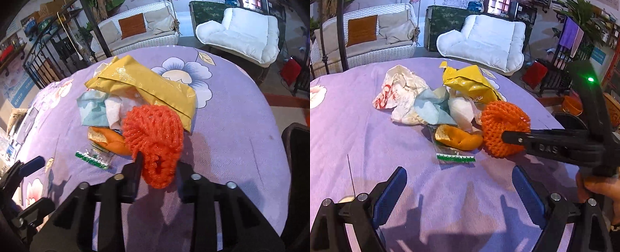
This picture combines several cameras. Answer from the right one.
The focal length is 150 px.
**Question:** Quick one: depth of pixel (x=539, y=113)?
**Answer:** Around 30.0 centimetres.

**Question:** What is the depth separation between pixel (x=366, y=163) and pixel (x=556, y=85), the farther of the two?
**Answer:** Around 134.0 centimetres.

**Question:** pixel (x=366, y=164) or pixel (x=472, y=23) nearer to camera
**Answer:** Pixel (x=366, y=164).

**Question:** For this image, determine the depth of pixel (x=536, y=87).
**Answer:** Around 155.0 centimetres.

**Question:** What's the distance from my viewpoint to pixel (x=350, y=66)?
**Answer:** Around 85.2 centimetres.

**Question:** I'd like to know the distance between pixel (x=536, y=87) and pixel (x=472, y=23).
**Answer:** Around 111.9 centimetres.

**Question:** Please estimate how far pixel (x=539, y=113) lies from pixel (x=350, y=66).
**Answer:** Around 133.2 centimetres.

